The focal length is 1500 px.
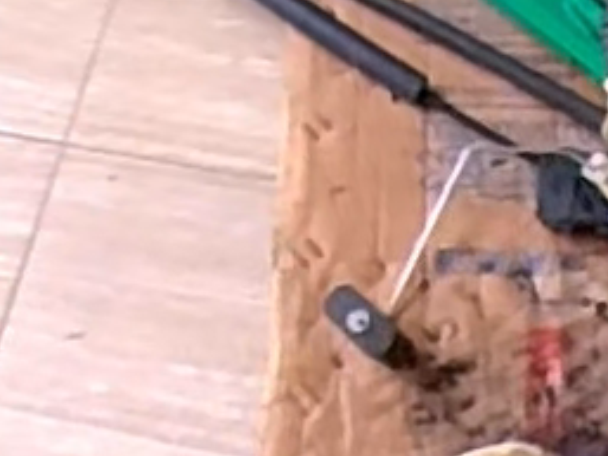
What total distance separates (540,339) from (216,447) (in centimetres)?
16.5

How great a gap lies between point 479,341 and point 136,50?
0.840 feet

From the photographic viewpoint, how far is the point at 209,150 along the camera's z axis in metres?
0.800

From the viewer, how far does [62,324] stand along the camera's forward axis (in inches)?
30.25

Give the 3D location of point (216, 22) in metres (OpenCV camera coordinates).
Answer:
(-0.048, -0.114, 0.830)

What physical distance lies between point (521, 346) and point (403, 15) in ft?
0.633

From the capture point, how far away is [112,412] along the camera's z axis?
746mm

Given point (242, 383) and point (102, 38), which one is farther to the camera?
point (102, 38)

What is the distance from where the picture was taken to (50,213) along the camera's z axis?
795 millimetres

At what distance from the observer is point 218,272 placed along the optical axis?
2.530 ft

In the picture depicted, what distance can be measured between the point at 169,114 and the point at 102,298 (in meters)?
0.109

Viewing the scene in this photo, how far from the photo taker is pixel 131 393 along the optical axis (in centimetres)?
74.9

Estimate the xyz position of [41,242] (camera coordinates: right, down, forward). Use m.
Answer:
(-0.135, 0.007, 0.789)

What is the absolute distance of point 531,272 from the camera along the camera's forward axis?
0.742 meters

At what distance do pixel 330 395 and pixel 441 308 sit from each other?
2.75 inches

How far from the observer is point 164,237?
78.2 cm

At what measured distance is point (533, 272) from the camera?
2.432 feet

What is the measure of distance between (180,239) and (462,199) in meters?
0.146

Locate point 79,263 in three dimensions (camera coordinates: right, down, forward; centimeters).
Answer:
(-11.4, 1.8, 78.0)

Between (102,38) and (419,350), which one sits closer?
(419,350)
